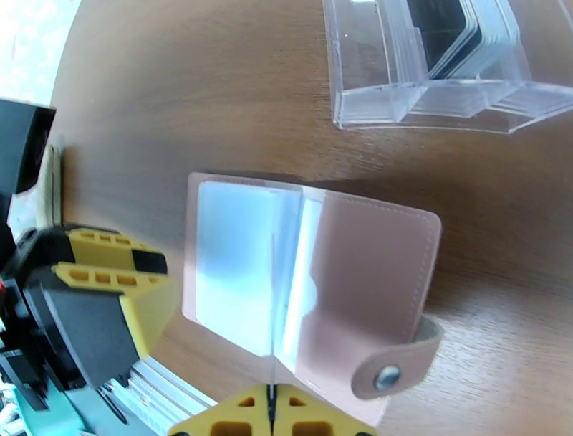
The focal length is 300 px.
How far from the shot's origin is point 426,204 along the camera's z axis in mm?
129

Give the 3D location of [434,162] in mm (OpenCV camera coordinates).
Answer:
(72, -35, 124)

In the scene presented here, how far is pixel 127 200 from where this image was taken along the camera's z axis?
0.804 feet

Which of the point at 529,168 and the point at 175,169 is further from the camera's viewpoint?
the point at 175,169

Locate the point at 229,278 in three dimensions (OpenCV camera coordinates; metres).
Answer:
(-0.031, 0.024, 0.180)

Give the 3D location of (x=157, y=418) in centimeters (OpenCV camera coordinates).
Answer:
(-14.4, 20.9, 28.0)

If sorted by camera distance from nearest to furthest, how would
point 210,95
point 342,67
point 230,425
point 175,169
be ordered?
point 230,425
point 342,67
point 210,95
point 175,169

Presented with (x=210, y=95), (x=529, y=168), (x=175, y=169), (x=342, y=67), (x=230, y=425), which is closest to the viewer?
(x=230, y=425)

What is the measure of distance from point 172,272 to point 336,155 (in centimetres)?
15.0

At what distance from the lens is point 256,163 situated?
0.566 ft

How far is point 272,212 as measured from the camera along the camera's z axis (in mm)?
157

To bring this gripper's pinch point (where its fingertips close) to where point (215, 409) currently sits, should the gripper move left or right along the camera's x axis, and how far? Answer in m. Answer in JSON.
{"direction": "left", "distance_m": 0.020}

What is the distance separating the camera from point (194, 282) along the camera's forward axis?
0.679ft

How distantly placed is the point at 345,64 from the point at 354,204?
7.9 centimetres

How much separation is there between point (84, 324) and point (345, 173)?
14.3cm

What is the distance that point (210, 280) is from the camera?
0.625ft

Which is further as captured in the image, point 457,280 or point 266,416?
point 457,280

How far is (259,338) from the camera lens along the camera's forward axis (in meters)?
0.176

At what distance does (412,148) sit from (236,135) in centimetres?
10.3

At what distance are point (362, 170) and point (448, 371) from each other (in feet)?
0.382

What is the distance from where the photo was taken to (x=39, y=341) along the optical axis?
0.099 m

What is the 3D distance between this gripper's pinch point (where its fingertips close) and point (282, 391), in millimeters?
11

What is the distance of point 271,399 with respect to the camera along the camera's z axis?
7.6 cm

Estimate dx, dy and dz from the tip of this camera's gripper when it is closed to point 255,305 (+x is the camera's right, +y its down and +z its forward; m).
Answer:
(-0.017, -0.010, 0.083)

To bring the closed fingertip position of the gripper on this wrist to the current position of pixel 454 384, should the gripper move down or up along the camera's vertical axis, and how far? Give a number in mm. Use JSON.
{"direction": "down", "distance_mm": 31}

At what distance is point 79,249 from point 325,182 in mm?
138

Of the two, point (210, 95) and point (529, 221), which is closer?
point (529, 221)
